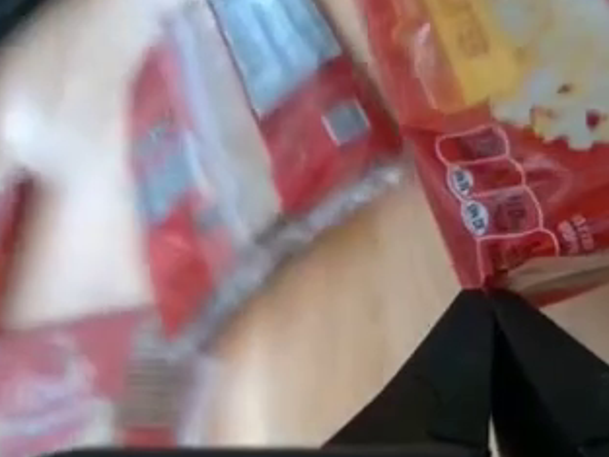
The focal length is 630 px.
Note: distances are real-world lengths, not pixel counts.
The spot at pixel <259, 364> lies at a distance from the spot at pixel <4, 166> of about 11.6 inches.
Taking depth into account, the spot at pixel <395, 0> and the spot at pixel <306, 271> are 3.4 inches apart.
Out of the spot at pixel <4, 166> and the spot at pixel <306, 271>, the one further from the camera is the spot at pixel <4, 166>.
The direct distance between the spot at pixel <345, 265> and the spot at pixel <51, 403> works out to 5.5 inches.
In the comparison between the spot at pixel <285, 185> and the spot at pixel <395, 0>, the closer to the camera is the spot at pixel <395, 0>.
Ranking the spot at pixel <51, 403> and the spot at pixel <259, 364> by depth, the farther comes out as the spot at pixel <51, 403>.
